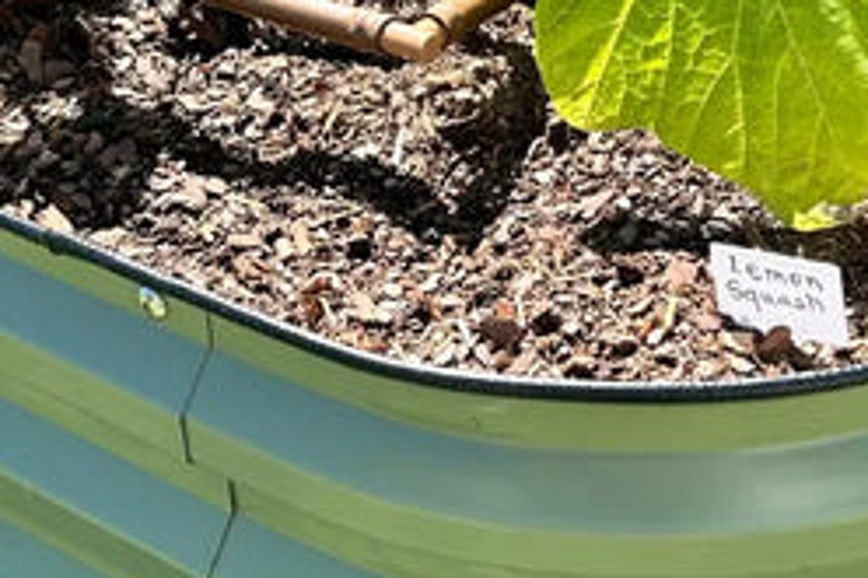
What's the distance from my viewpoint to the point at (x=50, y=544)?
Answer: The camera is 1.29 m from the point at (x=50, y=544).
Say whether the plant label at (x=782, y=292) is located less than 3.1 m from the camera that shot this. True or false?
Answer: true
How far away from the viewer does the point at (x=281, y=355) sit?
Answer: About 1.18 m.
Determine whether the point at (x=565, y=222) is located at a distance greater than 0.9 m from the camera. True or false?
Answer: true
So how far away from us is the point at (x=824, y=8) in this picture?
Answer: About 1.21 m from the camera.
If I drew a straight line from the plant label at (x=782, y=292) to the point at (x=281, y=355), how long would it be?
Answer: About 0.19 m, straight-line.
